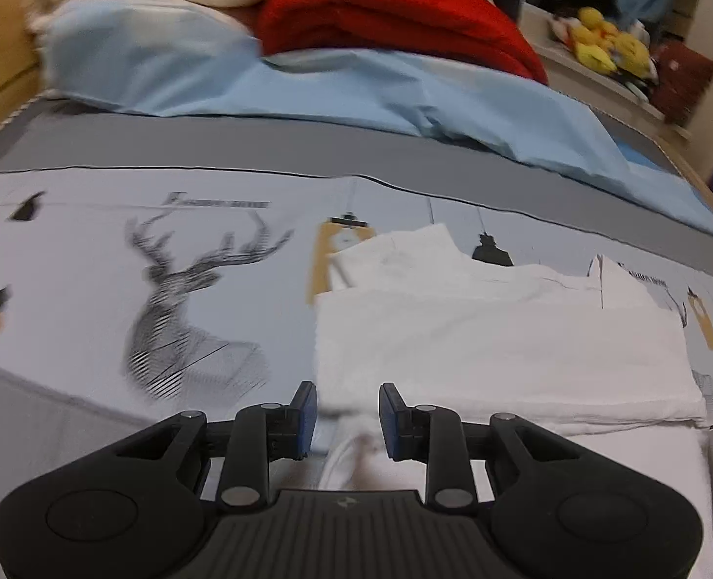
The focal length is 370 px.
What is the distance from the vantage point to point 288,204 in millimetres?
395

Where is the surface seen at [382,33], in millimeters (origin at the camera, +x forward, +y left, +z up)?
(500, -45, 431)

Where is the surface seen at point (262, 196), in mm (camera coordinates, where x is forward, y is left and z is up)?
(399, 108, 108)

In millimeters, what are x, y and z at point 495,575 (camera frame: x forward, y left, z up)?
(38, -21, -42)

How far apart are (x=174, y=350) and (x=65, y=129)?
56.8 cm

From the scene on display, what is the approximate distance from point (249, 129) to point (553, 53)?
103.8 cm

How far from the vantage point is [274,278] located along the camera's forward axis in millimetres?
328

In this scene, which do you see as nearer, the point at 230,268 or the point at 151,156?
the point at 230,268

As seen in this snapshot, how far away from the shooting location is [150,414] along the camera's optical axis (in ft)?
0.757

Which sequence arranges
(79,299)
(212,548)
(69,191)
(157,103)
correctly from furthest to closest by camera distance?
(157,103), (69,191), (79,299), (212,548)

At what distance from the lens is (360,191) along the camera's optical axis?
0.427m

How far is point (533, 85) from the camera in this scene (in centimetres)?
51.9

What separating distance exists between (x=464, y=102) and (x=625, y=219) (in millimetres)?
360

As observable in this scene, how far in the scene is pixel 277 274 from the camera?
33.1 centimetres

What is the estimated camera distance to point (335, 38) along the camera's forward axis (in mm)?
519

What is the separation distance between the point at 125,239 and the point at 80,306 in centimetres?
9.2

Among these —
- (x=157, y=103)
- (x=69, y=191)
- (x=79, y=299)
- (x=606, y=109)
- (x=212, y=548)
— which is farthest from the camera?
(x=606, y=109)

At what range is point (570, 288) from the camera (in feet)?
1.164

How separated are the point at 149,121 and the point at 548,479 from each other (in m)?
0.669

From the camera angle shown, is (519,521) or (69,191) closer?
(519,521)

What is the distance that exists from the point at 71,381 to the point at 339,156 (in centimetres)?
41.9

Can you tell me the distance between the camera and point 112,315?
274mm
